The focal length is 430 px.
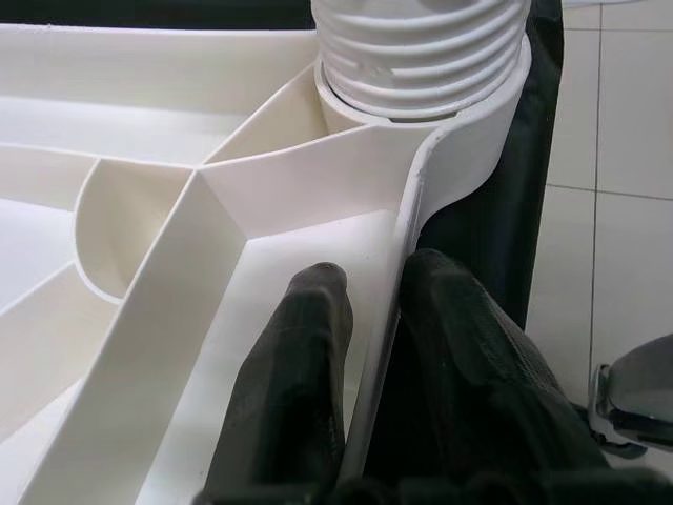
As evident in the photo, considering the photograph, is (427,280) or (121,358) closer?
(427,280)

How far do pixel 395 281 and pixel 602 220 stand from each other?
2.942 feet

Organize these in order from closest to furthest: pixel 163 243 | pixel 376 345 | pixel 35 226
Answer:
pixel 376 345, pixel 163 243, pixel 35 226

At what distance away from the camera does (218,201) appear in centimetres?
14.2

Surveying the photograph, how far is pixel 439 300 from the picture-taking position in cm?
7.3

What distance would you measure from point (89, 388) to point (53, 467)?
1.7cm

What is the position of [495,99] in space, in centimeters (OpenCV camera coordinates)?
(4.1, -4.0, 11.3)

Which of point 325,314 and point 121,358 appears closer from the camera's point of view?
point 325,314

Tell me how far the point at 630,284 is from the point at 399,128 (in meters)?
0.863

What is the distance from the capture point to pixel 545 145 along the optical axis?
0.153 meters

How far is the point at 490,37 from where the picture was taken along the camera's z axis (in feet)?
0.324

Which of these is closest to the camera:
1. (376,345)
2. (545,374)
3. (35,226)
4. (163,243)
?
(545,374)

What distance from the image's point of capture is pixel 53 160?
160mm

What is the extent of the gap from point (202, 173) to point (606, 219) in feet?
2.943

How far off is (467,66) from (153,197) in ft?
0.348

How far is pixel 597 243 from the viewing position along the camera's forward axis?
823 mm

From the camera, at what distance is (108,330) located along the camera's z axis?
103 millimetres

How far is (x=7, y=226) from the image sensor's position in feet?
0.591

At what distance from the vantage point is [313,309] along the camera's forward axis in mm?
72

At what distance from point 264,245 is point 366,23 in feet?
0.268

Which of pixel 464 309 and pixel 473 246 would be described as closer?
pixel 464 309

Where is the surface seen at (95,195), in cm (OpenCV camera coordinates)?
(-8.1, -1.8, 14.0)

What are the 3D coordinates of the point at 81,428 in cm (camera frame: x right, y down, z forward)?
(-5.9, 4.1, 9.7)
